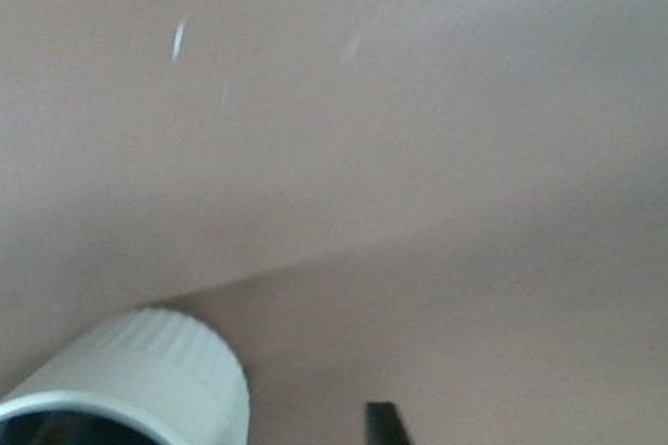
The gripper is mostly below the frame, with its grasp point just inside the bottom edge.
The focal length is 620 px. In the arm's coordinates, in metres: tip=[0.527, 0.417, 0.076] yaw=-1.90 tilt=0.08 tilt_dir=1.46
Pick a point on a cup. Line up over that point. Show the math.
Cup: pixel (166, 405)
Where the gripper would land: (228, 426)
Error right in the picture ≈ -0.016 m
Error up in the picture ≈ 0.006 m
Picture right, in the arm's axes = (cos(yaw), sin(yaw)) = (cos(-1.90), sin(-1.90)) = (-0.323, -0.946)
Picture up, in the arm's axes = (-sin(yaw), cos(yaw)) = (0.946, -0.323)
Move = error right · picture right + error up · picture up = -0.016 · (-0.323, -0.946) + 0.006 · (0.946, -0.323) = (0.011, 0.013) m
New position = tip + move = (0.527, 0.417) + (0.011, 0.013) = (0.538, 0.430) m
Distance to move = √(0.011² + 0.013²) = 0.017 m
Lined up already (within 0.02 m)? 0.017 < 0.02, so yes
